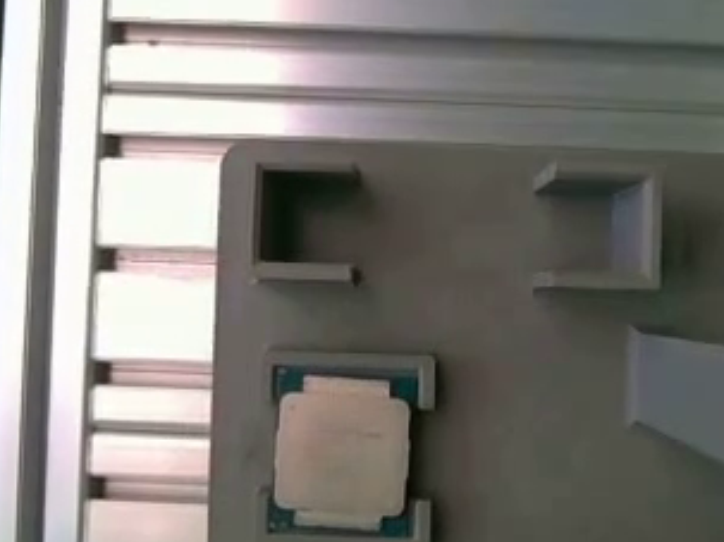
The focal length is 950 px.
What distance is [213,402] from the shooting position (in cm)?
32.5

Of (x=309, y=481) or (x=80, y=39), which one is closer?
(x=309, y=481)

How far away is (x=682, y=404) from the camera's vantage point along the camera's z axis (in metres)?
0.271

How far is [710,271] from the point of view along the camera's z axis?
12.76 inches

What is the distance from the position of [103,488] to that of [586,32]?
234 millimetres

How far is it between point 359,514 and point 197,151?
13.7 cm

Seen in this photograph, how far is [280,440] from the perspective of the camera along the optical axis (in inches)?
12.15

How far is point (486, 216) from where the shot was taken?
0.325 metres

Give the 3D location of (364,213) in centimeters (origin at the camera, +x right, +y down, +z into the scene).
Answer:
(0.1, -2.0, 32.6)

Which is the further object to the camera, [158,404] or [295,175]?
[158,404]

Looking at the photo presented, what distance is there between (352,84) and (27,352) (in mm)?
148

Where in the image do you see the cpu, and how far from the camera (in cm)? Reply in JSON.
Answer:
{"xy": [340, 452], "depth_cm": 30.9}

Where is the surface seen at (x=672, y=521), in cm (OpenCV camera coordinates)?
(10.6, 8.6, 32.3)

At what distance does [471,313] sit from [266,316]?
0.070m

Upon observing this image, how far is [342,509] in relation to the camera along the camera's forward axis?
310mm

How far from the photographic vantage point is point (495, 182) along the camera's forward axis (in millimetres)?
326

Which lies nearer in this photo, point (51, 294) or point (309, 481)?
point (309, 481)

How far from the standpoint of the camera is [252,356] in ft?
1.067
